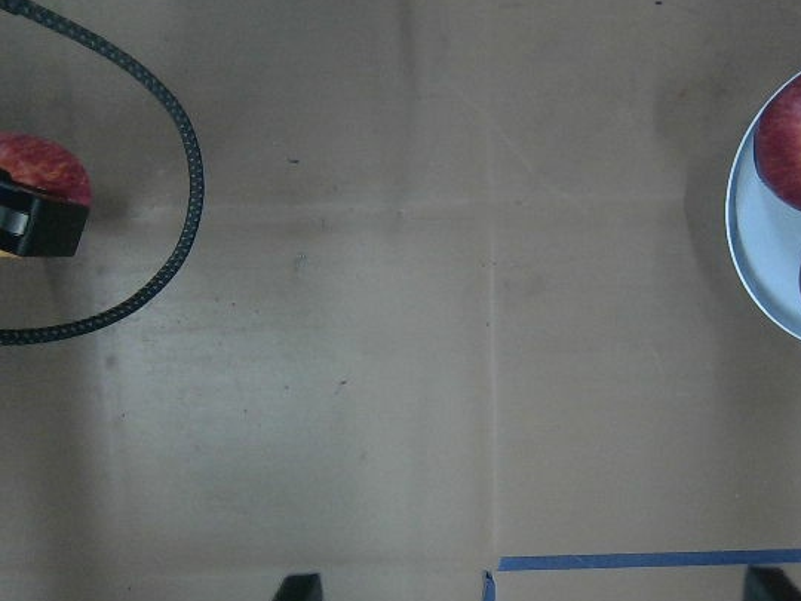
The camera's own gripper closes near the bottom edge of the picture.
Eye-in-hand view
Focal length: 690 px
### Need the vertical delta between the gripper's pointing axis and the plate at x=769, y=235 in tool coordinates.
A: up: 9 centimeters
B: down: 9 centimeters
A

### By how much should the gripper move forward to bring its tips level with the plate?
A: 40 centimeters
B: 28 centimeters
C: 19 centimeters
B

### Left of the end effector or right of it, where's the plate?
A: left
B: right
B

